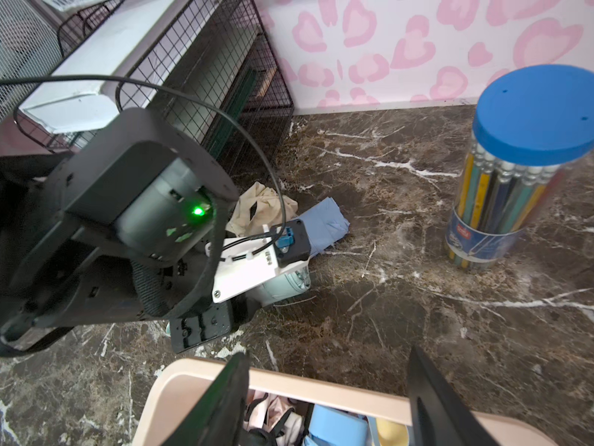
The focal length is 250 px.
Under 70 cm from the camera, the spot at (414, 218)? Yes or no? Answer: yes
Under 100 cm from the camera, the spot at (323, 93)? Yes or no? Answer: yes
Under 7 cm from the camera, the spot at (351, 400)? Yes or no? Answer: no
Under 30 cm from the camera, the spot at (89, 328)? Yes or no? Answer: no
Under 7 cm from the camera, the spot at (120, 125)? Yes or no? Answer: no
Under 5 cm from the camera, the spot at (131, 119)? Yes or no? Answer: no
